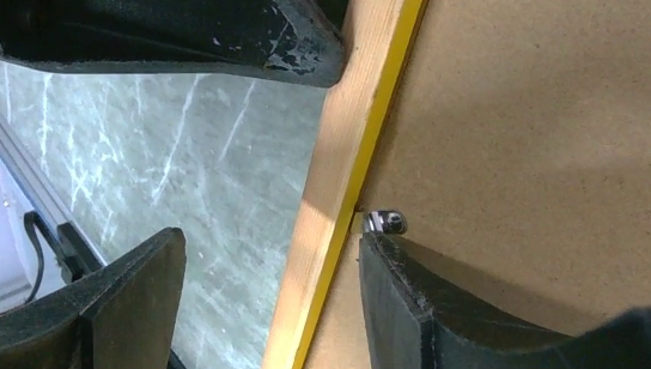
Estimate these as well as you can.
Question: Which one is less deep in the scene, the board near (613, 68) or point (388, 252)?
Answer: The board near (613, 68) is nearer.

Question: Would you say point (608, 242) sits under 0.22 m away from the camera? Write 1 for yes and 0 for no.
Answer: 1

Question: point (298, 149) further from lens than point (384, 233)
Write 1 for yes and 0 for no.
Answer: 1

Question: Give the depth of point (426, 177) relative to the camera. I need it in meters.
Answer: Looks like 0.135 m.

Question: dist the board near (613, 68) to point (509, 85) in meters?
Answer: Approximately 0.020 m.

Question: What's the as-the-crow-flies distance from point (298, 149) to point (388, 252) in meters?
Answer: Just about 0.074 m.

